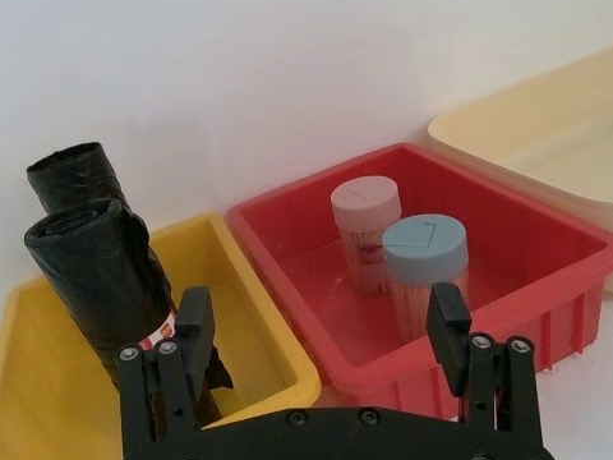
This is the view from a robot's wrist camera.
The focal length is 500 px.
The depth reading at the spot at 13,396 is 32 cm.
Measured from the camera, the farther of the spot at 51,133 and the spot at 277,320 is the spot at 51,133.
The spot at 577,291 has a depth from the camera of 29 cm.
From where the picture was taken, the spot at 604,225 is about 33 cm away.
